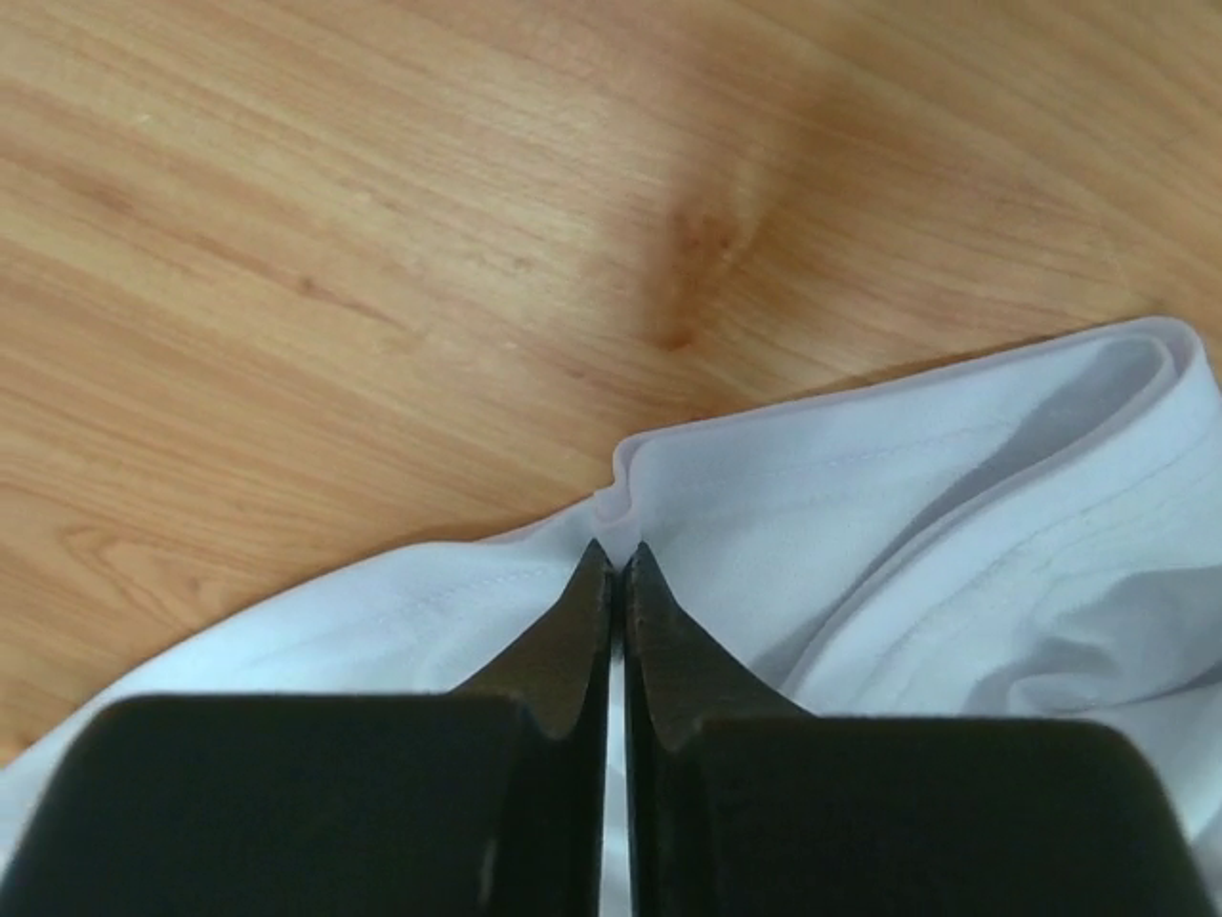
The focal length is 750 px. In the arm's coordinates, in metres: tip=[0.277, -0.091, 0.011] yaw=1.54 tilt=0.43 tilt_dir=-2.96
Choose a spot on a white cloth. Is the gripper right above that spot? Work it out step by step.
White cloth: pixel (982, 535)
Where the gripper would land: (619, 559)
Offset right in the picture ≈ 0.067 m
Offset up in the picture ≈ 0.013 m
Picture right, in the arm's axes = (cos(yaw), sin(yaw)) = (cos(1.54), sin(1.54)) = (0.031, 1.000)
Picture up, in the arm's axes = (-sin(yaw), cos(yaw)) = (-1.000, 0.031)
Move = offset right × picture right + offset up × picture up = 0.067 × (0.031, 1.000) + 0.013 × (-1.000, 0.031) = (-0.011, 0.067) m
Target = tip + move = (0.277, -0.091) + (-0.011, 0.067) = (0.266, -0.024) m
Distance to move = √((-0.011)² + 0.067²) = 0.068 m
Lined up (within 0.02 m)? 0.068 ≥ 0.02, so no
